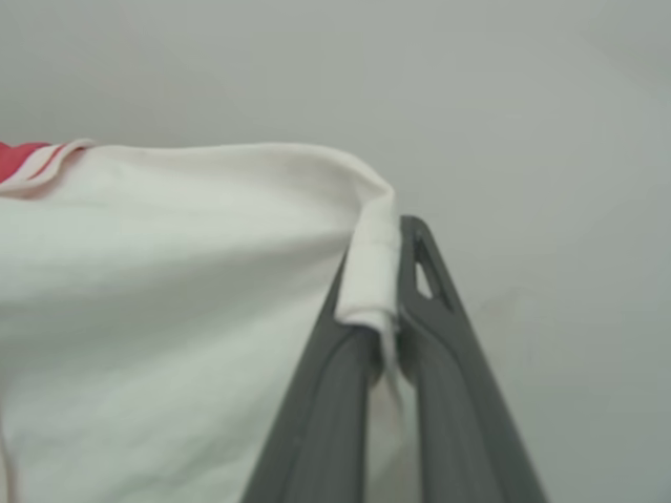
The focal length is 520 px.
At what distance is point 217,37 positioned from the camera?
527mm

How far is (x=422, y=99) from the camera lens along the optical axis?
543 millimetres

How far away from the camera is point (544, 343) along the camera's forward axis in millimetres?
703

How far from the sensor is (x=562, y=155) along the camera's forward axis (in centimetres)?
56.3

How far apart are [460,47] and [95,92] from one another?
1.302ft

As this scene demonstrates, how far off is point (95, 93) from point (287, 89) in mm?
210

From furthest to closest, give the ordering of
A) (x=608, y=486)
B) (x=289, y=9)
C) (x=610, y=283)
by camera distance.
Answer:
(x=608, y=486) > (x=610, y=283) > (x=289, y=9)

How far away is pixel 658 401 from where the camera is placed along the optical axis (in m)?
0.744

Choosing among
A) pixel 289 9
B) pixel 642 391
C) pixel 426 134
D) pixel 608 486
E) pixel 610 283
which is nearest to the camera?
pixel 289 9

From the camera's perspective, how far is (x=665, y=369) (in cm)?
71.2

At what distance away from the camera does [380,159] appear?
1.906ft

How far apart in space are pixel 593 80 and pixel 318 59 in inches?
11.72

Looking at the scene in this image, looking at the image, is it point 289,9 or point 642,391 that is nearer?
point 289,9

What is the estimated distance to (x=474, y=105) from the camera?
0.542 meters

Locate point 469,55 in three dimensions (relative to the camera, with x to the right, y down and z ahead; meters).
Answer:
(0.141, -0.207, 0.514)

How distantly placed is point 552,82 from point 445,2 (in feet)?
0.477

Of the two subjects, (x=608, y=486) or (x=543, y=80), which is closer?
(x=543, y=80)

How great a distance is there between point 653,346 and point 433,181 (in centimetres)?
41.1

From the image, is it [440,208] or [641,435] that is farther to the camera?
[641,435]

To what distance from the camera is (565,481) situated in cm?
84.6

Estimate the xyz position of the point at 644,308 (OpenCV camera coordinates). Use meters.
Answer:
(0.417, 0.078, 0.662)

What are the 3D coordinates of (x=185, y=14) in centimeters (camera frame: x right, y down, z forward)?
(-15.3, -24.2, 51.8)

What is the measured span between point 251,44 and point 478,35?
0.237 metres
